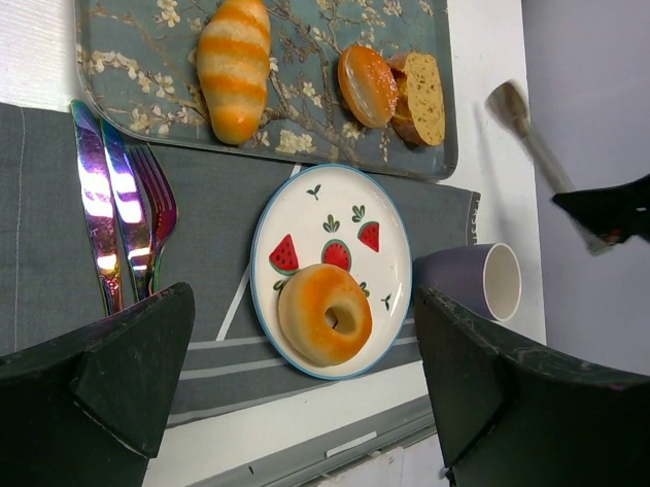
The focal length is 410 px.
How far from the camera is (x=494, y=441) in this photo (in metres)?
0.083

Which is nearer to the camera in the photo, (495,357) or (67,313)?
(495,357)

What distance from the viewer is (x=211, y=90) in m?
0.311

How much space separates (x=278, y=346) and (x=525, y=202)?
0.569m

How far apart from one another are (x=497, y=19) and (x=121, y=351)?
80.0cm

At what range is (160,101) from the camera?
30.4 centimetres

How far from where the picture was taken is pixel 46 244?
249mm

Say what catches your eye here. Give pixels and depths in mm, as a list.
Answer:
- plate (305,217): 380 mm

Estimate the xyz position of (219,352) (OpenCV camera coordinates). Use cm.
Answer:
(-8.4, 8.7, 32.0)

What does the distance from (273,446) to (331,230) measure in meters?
0.205

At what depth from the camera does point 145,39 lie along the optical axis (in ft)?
0.982

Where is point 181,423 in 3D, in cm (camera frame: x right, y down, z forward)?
(-10.8, 13.6, 29.9)

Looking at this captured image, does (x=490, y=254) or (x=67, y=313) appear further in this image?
(x=490, y=254)

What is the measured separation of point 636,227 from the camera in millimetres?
486

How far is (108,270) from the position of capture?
0.894ft

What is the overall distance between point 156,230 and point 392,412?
1.078ft

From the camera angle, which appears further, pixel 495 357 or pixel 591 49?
pixel 591 49

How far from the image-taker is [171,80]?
12.20 inches
